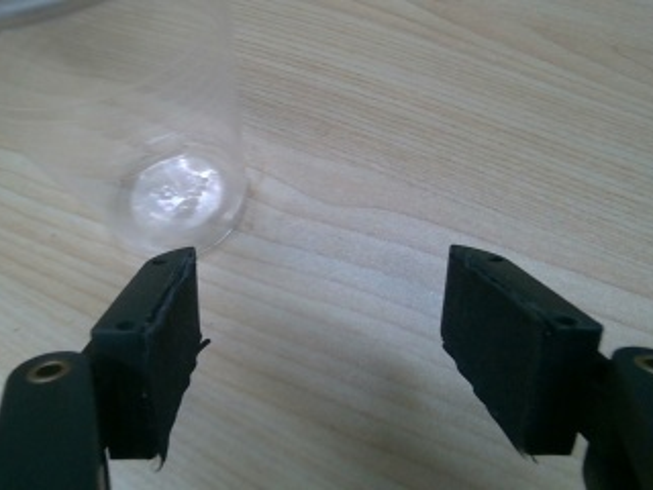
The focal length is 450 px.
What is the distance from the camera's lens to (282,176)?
0.510ft

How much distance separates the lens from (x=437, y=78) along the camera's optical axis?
0.584ft

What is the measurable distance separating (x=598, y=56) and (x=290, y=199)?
13.7 cm

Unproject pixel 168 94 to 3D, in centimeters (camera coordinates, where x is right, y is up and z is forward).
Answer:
(-6.3, 6.0, 17.0)

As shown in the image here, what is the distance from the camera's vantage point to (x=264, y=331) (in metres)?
0.131

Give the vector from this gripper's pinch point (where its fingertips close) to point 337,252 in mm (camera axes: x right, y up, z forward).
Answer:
(6, 4, 31)

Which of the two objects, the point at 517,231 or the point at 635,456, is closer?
the point at 635,456

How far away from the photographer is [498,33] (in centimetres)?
19.0

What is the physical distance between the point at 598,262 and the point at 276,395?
10.7 centimetres

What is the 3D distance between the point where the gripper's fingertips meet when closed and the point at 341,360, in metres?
0.031

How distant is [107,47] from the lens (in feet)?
0.600

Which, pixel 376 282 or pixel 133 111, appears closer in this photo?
pixel 376 282

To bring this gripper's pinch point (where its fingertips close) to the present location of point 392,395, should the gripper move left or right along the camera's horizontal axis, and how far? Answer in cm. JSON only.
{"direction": "right", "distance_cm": 2.0}

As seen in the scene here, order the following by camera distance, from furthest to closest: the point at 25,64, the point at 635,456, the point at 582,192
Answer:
the point at 25,64, the point at 582,192, the point at 635,456

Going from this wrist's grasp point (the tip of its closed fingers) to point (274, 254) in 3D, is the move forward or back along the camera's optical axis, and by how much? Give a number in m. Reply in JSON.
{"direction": "forward", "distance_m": 0.030}

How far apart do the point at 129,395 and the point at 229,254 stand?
0.081 m

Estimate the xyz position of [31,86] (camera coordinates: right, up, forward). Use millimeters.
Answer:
(-122, 66, 172)

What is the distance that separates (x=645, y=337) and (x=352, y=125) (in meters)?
0.112

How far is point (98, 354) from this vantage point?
0.062 metres

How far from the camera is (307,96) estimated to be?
17.3 cm

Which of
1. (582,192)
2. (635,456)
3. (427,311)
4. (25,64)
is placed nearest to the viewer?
(635,456)

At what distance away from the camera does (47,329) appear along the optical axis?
0.128 metres

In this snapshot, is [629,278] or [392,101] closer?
[629,278]

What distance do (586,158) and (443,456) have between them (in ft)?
0.370

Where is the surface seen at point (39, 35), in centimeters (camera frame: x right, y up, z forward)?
(-12.8, 9.4, 18.5)

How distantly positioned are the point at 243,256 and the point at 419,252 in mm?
56

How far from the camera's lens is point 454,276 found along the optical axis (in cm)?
9.8
